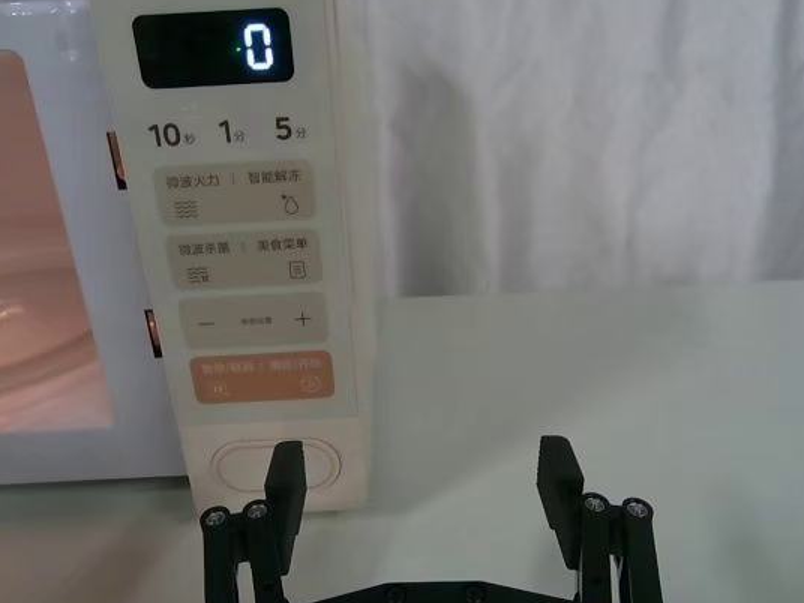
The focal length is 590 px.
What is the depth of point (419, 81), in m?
0.537
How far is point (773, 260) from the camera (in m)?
0.595
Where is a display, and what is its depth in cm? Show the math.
Position in the image: (213, 48)
Edge pixels: (137, 53), (291, 44)
Size in the image = √((291 - 137)² + (53 - 44)²) = 154 px
True size ≈ 5.3 cm
Distance from the camera = focal length × true size / size in the image = 590 × 5.3 / 154 = 20.3 cm
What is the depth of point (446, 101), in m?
0.543
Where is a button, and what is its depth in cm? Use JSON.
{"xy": [245, 467], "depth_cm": 26.4}
